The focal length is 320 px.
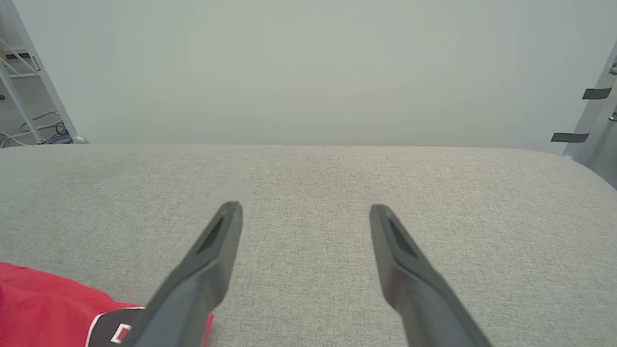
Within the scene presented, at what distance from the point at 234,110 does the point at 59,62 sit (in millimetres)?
433

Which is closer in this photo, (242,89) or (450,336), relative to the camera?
(450,336)

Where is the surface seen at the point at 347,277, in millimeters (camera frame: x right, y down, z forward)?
(35, 95, 292)

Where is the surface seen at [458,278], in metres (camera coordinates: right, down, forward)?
(0.133, 0.094, 0.290)

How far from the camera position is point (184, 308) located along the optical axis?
6.8 centimetres

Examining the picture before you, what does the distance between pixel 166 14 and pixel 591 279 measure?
2.461ft

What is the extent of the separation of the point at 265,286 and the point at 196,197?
163 millimetres

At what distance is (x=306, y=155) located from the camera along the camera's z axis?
0.489m

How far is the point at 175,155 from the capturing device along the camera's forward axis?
0.496m

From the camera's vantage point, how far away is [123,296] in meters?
0.280

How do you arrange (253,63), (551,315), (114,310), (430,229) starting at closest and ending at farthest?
(114,310), (551,315), (430,229), (253,63)

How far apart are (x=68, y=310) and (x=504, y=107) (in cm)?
74.1

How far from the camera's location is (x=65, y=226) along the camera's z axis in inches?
14.01

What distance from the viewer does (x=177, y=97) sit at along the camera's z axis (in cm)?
73.0

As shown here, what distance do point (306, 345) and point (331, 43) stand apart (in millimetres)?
531

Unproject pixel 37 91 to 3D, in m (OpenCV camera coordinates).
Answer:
(-1.760, -0.538, 1.982)

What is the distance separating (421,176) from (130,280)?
1.163 feet

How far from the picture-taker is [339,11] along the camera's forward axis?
58.3 centimetres

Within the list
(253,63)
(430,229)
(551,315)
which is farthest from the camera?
(253,63)

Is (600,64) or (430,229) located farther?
(600,64)

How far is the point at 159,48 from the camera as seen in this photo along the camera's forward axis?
0.668 metres

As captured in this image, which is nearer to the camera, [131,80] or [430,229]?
[430,229]

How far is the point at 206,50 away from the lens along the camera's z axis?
25.80 inches
